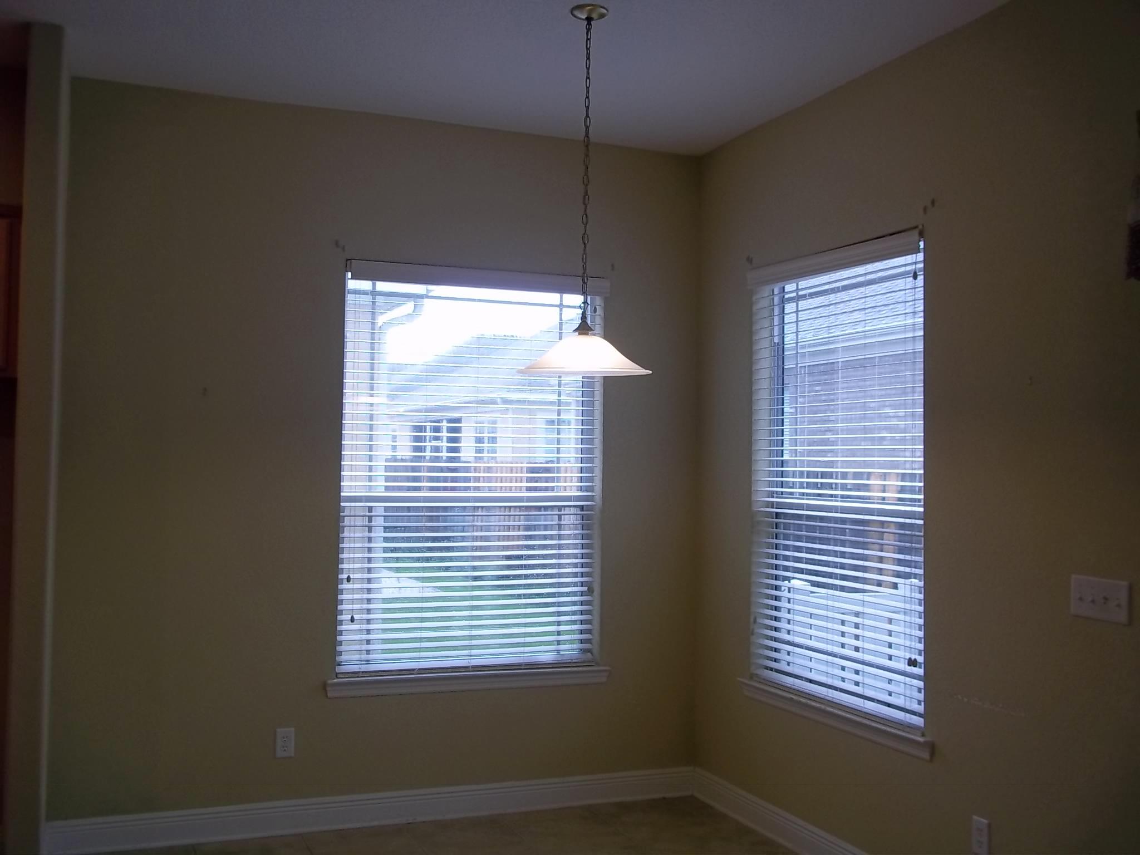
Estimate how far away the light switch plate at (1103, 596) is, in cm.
336.3
